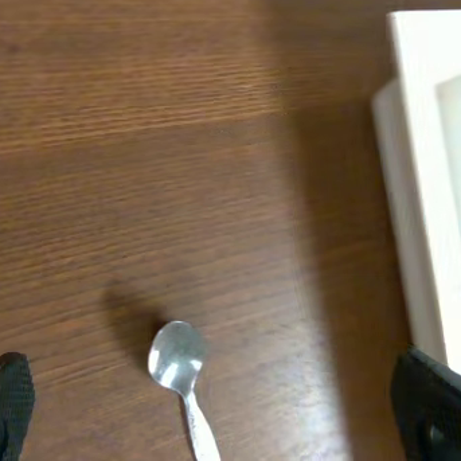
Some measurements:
the shiny metal utensil seen at (x=176, y=355) lateral offset = left: 1.7 centimeters
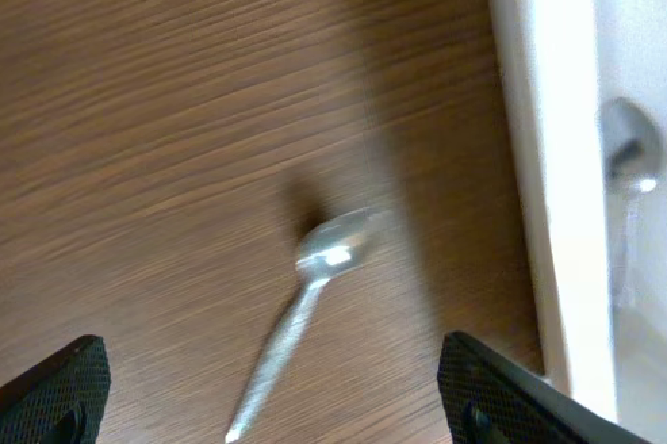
the shiny metal utensil seen at (x=334, y=249) lateral offset = right: 2.6 centimeters
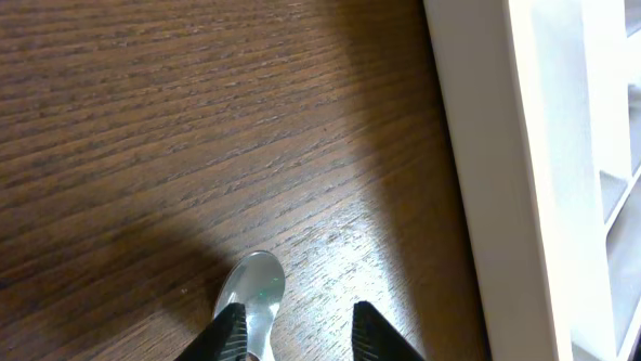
the shiny metal utensil seen at (x=253, y=285) lateral offset = left: 1.5 centimeters
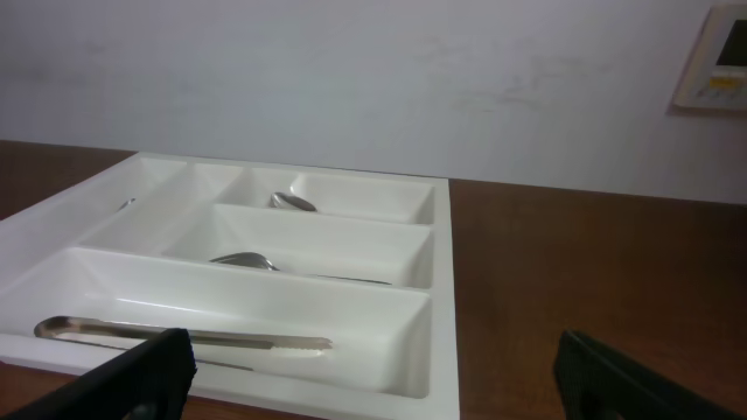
the shiny metal utensil seen at (x=258, y=258) lateral offset = left: 11.3 centimeters
